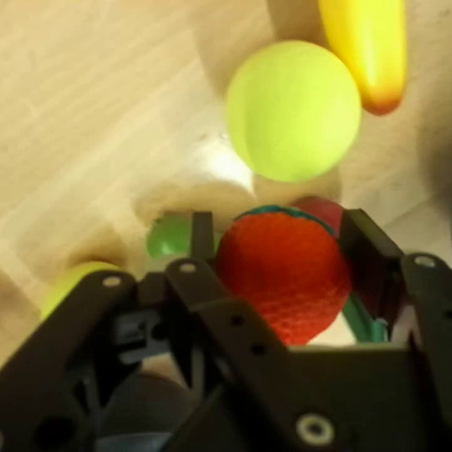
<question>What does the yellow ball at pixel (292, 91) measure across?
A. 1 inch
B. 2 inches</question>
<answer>B</answer>
